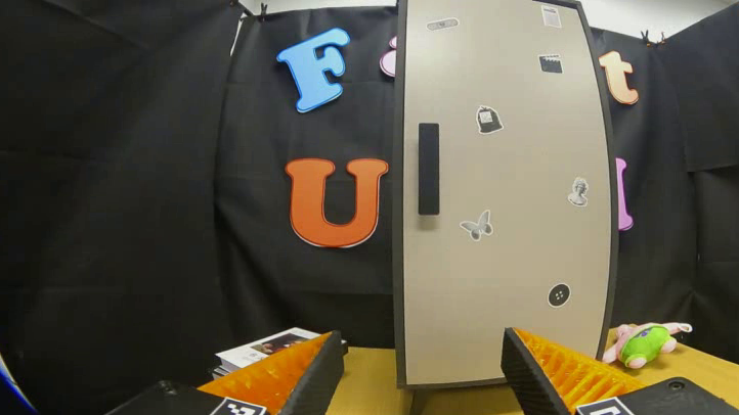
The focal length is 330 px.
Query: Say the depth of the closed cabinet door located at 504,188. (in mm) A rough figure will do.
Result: 461
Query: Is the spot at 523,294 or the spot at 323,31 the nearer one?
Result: spot at 523,294
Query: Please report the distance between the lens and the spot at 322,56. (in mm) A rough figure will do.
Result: 1020
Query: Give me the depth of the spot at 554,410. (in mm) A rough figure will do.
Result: 73
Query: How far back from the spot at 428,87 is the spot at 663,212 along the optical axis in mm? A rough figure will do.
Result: 358
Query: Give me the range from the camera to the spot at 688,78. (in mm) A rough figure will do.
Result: 710
